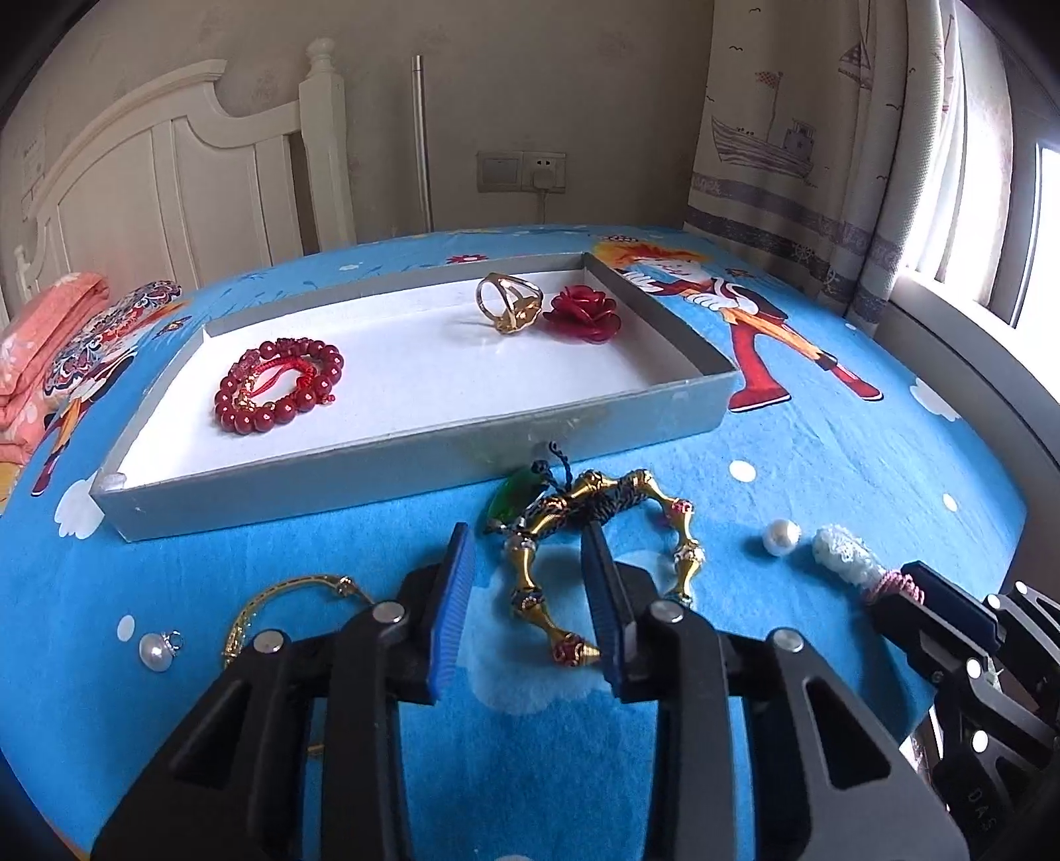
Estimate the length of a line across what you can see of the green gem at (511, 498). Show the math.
Actual size: about 2.6 cm
Opposite edges: (487, 523), (538, 472)
Apparent size = sqrt((538 - 487)^2 + (523 - 472)^2) = 72 px
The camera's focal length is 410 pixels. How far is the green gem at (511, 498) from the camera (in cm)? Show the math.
Depth = focal length * actual size / apparent size = 410 * 2.6 / 72 = 14.8 cm
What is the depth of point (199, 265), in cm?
66.8
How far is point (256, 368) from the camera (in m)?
0.205
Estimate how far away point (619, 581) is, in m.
0.088
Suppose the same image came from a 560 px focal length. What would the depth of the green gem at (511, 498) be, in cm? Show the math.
Depth = focal length * actual size / apparent size = 560 * 2.6 / 72 = 20.2 cm
